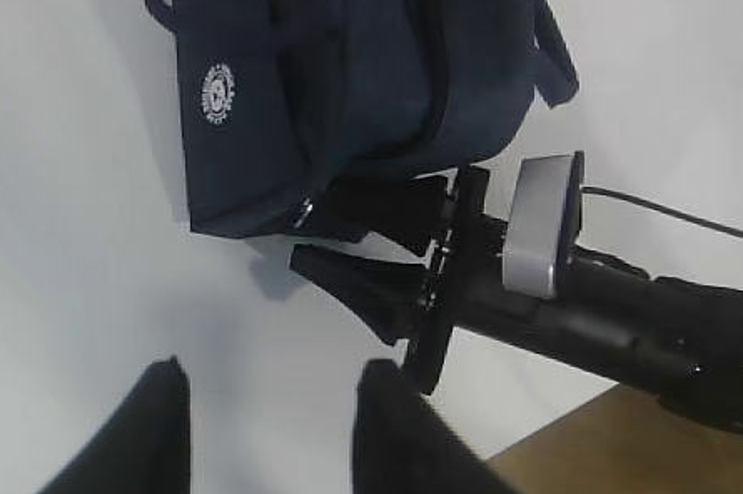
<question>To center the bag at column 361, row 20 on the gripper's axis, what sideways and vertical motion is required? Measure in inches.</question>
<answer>right by 1.4 / up by 1.0</answer>
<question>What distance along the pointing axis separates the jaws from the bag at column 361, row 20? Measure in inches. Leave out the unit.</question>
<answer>8.2</answer>
